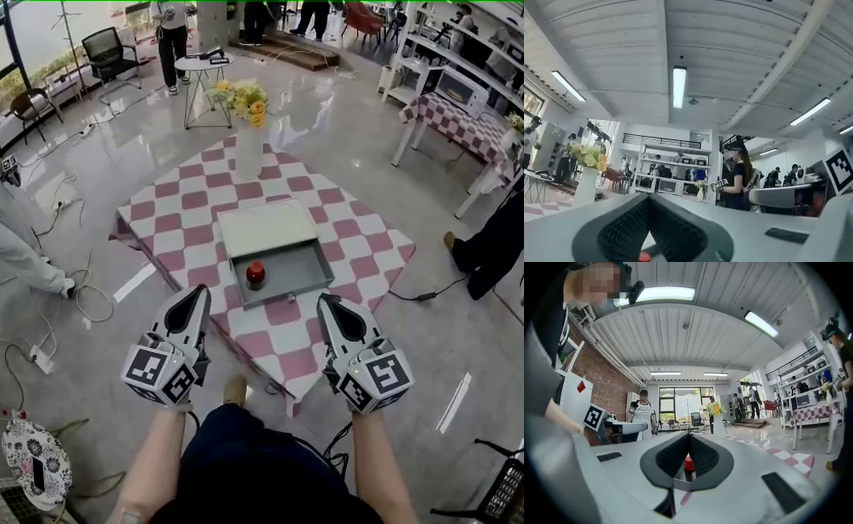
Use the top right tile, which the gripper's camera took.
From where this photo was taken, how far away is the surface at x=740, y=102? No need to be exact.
3.2 m
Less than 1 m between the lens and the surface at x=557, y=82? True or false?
false
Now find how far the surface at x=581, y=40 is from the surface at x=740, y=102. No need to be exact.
3.6 m
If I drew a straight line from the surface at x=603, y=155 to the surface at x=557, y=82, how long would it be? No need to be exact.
4.2 m
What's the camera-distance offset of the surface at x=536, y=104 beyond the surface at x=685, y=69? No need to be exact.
0.5 m
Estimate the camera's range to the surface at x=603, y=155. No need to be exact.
0.5 m
